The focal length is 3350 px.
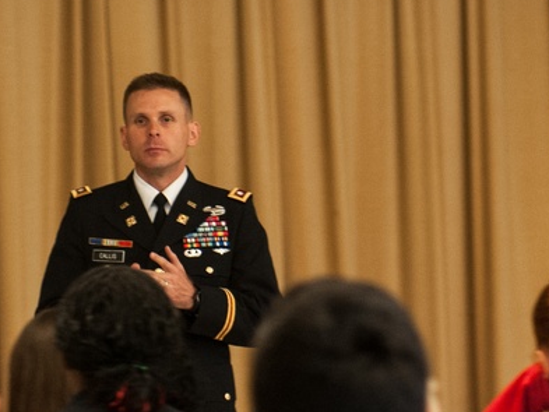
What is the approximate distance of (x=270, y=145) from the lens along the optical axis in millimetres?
13316

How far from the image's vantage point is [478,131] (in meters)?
13.9

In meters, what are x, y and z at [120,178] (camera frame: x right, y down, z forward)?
(-0.59, -0.11, 13.00)

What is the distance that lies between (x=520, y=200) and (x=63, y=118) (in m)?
2.15

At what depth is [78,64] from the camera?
42.4 ft

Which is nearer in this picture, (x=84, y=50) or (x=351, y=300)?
(x=351, y=300)

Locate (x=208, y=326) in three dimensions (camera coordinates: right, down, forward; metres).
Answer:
(-0.18, 0.34, 9.44)

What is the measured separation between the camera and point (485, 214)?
13.9 m

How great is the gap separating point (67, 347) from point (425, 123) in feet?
24.8

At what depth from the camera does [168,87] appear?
9.97 m

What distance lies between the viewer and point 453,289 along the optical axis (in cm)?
1385

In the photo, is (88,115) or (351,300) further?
(88,115)

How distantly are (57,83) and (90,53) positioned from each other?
21 cm

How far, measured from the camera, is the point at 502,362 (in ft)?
44.8

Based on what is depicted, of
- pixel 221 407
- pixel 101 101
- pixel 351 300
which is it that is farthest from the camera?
pixel 101 101

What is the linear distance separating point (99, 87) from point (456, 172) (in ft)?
5.69

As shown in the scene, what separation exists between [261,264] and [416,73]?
3870 millimetres

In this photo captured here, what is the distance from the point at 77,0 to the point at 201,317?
3726mm

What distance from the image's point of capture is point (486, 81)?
1390 cm

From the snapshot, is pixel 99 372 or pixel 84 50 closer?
pixel 99 372

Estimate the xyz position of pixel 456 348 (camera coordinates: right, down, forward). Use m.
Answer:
(0.75, 0.59, 13.80)

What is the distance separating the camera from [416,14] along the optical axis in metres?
13.8

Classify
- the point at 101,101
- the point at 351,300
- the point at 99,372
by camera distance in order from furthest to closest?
the point at 101,101 → the point at 99,372 → the point at 351,300
